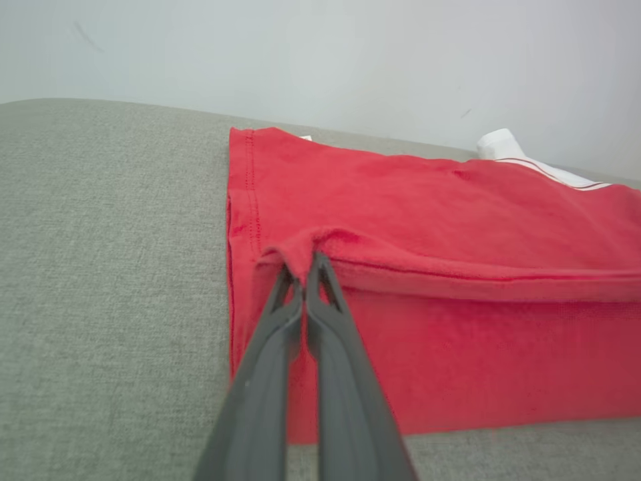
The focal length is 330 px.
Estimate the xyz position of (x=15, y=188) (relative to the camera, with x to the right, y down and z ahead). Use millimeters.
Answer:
(-191, -33, 185)

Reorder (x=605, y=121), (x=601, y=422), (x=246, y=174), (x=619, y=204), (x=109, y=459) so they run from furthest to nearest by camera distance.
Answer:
(x=605, y=121), (x=619, y=204), (x=246, y=174), (x=601, y=422), (x=109, y=459)

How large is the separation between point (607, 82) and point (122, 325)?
2.423 ft

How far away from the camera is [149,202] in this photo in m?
0.195

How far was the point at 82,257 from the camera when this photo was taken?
15.8cm

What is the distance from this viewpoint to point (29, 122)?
0.808 ft

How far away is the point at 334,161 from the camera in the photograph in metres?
0.275

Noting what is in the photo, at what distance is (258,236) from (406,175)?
161 millimetres

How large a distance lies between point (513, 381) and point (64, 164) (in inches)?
11.80

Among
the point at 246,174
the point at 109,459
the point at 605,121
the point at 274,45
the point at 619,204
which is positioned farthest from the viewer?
the point at 605,121

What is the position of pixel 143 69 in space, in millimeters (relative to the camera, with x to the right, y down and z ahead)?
(-242, -236, 419)

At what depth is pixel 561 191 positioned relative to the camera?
30.0 centimetres

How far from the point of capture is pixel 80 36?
38.2 cm

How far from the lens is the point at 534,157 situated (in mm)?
609

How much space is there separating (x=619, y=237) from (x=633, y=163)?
21.03 inches

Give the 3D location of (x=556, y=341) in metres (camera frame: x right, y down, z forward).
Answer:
(0.125, 0.054, 0.178)

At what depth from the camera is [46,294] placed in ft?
0.461

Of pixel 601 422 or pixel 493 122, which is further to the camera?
pixel 493 122

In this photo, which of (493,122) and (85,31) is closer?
(85,31)

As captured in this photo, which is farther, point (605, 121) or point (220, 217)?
point (605, 121)

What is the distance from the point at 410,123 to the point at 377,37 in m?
0.145

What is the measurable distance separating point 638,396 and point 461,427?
110 mm

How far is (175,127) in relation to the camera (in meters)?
0.279
